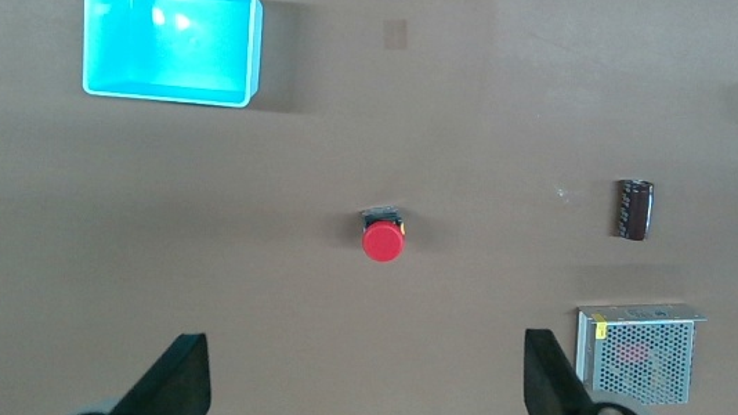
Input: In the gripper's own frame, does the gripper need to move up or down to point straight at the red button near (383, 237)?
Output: down
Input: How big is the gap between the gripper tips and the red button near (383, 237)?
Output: 335 mm
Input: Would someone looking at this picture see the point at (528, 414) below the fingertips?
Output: yes
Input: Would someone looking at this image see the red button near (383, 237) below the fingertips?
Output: no
